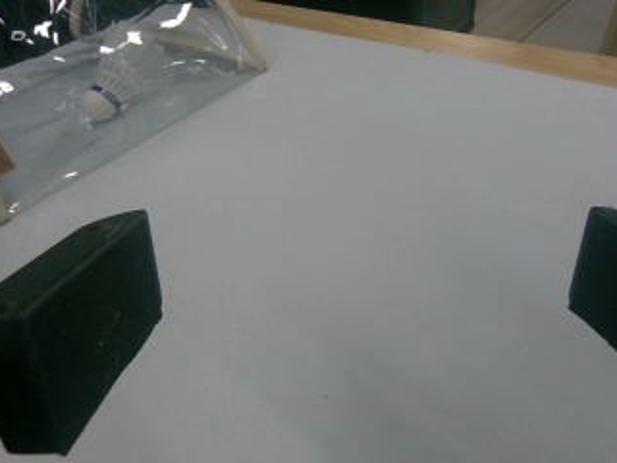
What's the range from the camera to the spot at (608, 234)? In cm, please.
It's roughly 7.8 centimeters from the lens.
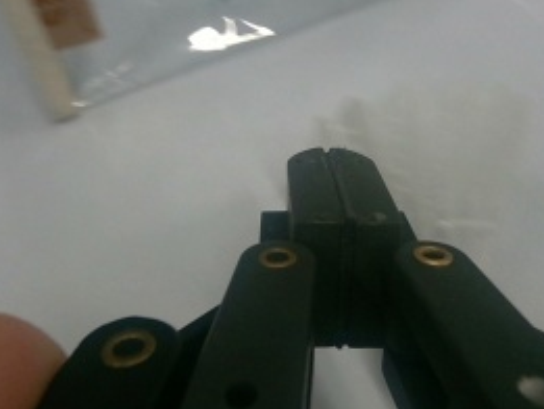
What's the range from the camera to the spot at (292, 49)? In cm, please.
It's roughly 19.7 centimeters from the lens.
